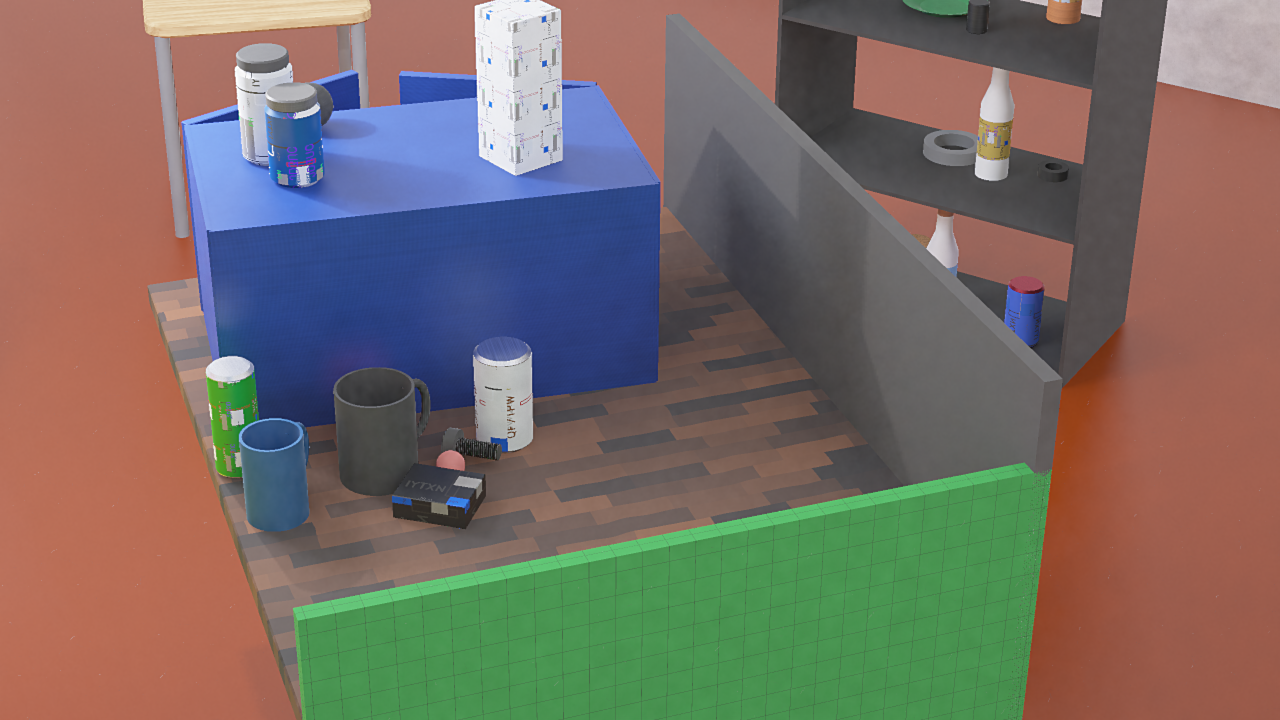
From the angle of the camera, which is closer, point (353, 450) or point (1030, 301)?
point (353, 450)

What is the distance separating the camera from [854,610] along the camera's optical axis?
2.17 metres

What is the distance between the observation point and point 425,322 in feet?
8.36

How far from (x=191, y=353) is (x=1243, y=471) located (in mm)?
1875

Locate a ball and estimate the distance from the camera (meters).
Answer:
(451, 460), 2.460 meters

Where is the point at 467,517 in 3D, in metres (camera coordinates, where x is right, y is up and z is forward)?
(-0.189, -0.172, 2.392)

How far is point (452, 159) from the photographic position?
2.60 metres

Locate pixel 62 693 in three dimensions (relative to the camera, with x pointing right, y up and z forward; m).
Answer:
(-0.836, -0.483, 3.170)

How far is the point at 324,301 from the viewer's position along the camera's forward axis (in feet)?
8.21

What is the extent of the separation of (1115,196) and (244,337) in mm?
1936

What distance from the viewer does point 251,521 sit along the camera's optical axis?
7.851ft

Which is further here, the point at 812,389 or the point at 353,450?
the point at 812,389

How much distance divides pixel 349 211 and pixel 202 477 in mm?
1320

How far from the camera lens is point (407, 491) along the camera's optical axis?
240.4 centimetres

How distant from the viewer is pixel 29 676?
3203mm

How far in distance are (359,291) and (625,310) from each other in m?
0.32

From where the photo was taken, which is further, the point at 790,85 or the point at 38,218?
the point at 38,218

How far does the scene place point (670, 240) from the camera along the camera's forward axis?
300.9 cm
